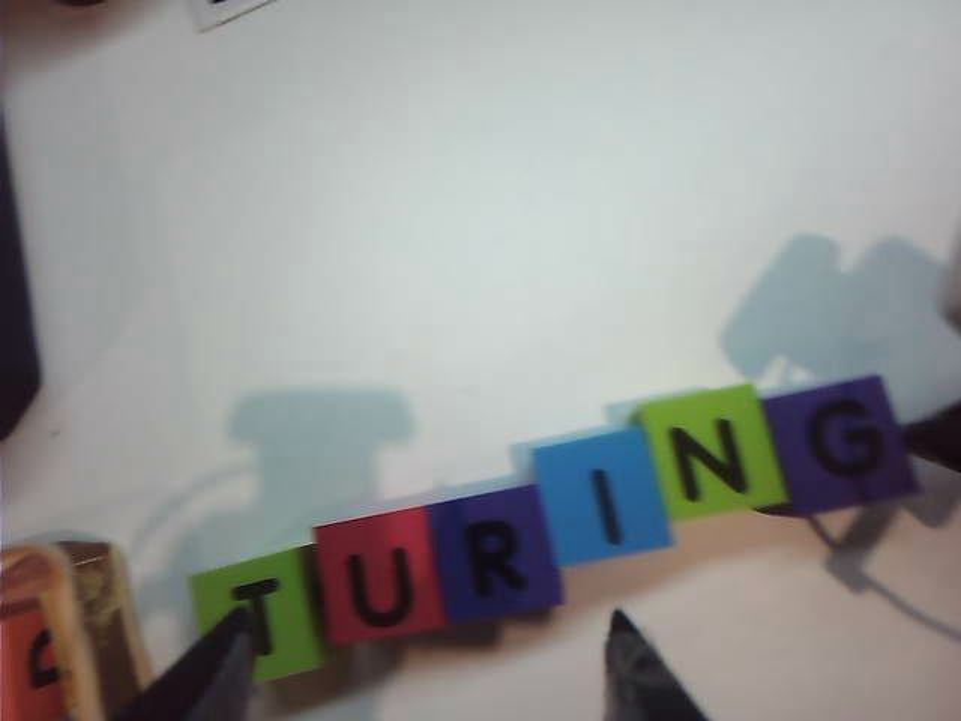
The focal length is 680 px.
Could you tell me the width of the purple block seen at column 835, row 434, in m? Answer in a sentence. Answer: From the image, the width of the purple block seen at column 835, row 434 is estimated at 0.048 m.
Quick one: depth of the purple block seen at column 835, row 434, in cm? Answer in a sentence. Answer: The purple block seen at column 835, row 434 is at a depth of 28.1 cm.
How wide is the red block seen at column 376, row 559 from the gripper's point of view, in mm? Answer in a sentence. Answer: To grasp the red block seen at column 376, row 559, the gripper must open about 50 mm.
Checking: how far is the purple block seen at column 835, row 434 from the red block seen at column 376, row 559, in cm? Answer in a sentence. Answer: In the real scene, the purple block seen at column 835, row 434 and the red block seen at column 376, row 559 are separated by 19.9 cm, point to point.
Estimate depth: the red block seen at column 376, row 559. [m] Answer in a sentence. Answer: Measured from the camera, the red block seen at column 376, row 559 is 0.293 m away.
